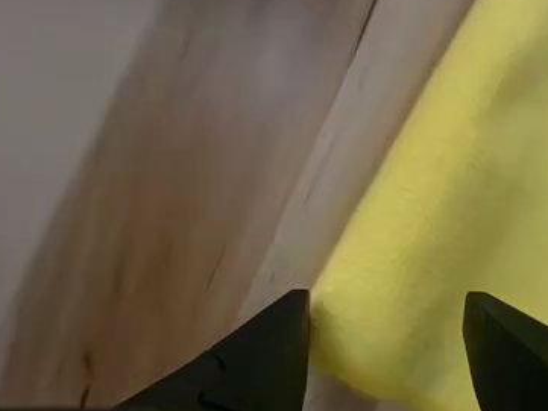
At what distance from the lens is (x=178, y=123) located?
0.120 metres

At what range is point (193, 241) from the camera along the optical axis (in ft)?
0.394

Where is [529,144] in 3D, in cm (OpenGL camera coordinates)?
(7.3, 1.8, -13.2)

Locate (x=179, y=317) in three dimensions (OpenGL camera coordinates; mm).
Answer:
(-22, -27, -119)

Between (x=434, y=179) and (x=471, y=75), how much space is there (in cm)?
3.1

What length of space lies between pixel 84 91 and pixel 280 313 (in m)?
0.066

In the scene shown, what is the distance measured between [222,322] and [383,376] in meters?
0.044

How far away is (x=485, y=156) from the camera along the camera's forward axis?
128 mm

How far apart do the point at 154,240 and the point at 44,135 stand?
0.031m

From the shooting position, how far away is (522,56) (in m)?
0.130

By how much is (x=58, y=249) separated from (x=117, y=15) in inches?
2.09

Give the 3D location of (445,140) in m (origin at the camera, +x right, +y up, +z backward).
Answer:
(0.046, 0.017, -0.126)

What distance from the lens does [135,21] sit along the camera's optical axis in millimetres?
118

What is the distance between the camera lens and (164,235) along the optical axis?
0.119 m

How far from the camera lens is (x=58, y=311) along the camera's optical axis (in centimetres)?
11.3

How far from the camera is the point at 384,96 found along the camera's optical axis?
0.132 metres

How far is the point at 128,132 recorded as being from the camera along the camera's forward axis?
0.385 ft

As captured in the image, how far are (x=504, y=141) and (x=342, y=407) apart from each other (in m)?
0.086
